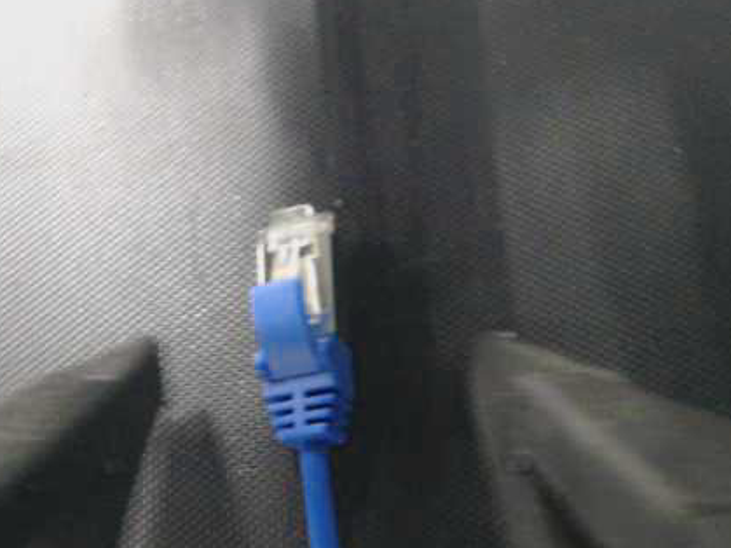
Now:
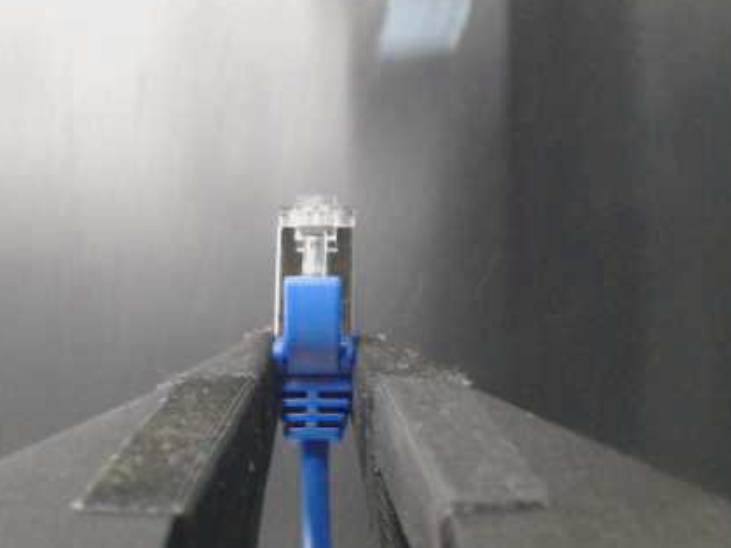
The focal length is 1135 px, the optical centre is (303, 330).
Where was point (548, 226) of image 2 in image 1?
[426, 30]
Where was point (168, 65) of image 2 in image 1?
out of view
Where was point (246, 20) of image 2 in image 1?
out of view
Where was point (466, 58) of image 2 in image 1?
out of view
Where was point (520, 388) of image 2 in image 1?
[408, 257]
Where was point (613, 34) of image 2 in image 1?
out of view
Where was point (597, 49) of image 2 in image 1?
out of view
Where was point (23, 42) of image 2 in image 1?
out of view
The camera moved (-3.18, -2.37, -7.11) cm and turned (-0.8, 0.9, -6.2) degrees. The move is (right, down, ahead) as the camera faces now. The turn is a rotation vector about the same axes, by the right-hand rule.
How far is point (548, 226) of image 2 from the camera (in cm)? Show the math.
Match in image 1: (426, 30)
Lens distortion: small
With the camera's turn undone = (426, 30) rotated by (0.8, -0.9, 6.2) degrees = (441, 28)
Shift in y = 28 − 226 = -198 px
Pixels from centre = 28 − 330 = -302 px
Depth = (focal length × move down − pixels from centre × move ahead) ÷ shift = (1135 × (-2.37) − (-302) × (-7.11)) ÷ (-198) = (-2689.95 − 2147.22) ÷ (-198) = -4837.17 ÷ (-198) = 24.4 cm
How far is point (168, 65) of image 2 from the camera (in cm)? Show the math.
Match in image 1: out of view, so can't triangulate
Depth ≈ 26.2 cm
